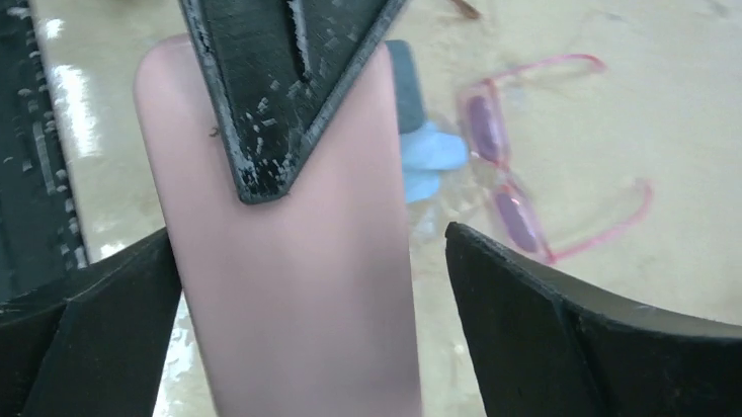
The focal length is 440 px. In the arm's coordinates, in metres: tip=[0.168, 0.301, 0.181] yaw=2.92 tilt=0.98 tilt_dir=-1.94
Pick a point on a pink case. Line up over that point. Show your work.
Pink case: at (296, 269)
Spot straight below the gripper: (315, 257)
Error right in the image ≈ -0.011 m
Error up in the image ≈ -0.002 m
Image right, in the arm's axes = (cos(yaw), sin(yaw)) = (cos(2.92), sin(2.92)) = (-0.976, 0.220)
Image up, in the arm's axes = (-sin(yaw), cos(yaw)) = (-0.220, -0.976)
Move = error right × image right + error up × image up = -0.011 × (-0.976, 0.220) + (-0.002) × (-0.220, -0.976) = (0.011, 0.000) m
New position = tip + move = (0.168, 0.301) + (0.011, 0.000) = (0.179, 0.301) m
Distance to move = √(0.011² + 0.000²) = 0.011 m
Lined up to begin with (within 0.02 m)? 0.011 < 0.02, so yes
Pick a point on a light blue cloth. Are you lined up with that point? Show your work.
Light blue cloth: at (433, 151)
Spot straight below the gripper: (315, 257)
Error right in the image ≈ 0.123 m
Error up in the image ≈ 0.076 m
Image right, in the arm's axes = (cos(yaw), sin(yaw)) = (cos(2.92), sin(2.92)) = (-0.976, 0.220)
Image up, in the arm's axes = (-sin(yaw), cos(yaw)) = (-0.220, -0.976)
Move = error right × image right + error up × image up = 0.123 × (-0.976, 0.220) + 0.076 × (-0.220, -0.976) = (-0.137, -0.047) m
New position = tip + move = (0.168, 0.301) + (-0.137, -0.047) = (0.031, 0.254) m
Distance to move = √((-0.137)² + (-0.047)²) = 0.145 m
Lined up (within 0.02 m)? 0.145 ≥ 0.02, so no
